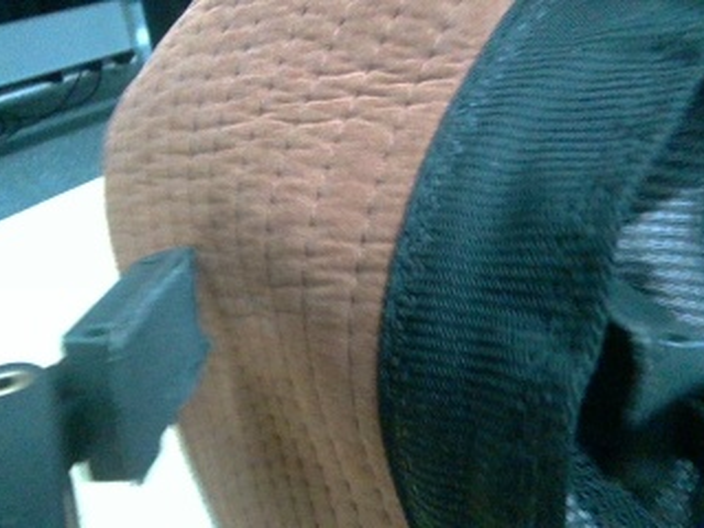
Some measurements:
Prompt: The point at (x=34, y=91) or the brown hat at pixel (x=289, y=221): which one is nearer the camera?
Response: brown hat at pixel (x=289, y=221)

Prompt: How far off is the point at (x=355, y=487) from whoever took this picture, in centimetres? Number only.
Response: 9.2

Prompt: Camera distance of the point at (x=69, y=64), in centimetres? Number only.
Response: 142.7

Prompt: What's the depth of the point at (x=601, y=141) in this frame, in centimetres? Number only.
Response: 7.3

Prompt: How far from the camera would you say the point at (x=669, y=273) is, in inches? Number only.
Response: 5.1

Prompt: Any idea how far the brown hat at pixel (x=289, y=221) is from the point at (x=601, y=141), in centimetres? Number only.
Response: 5.2

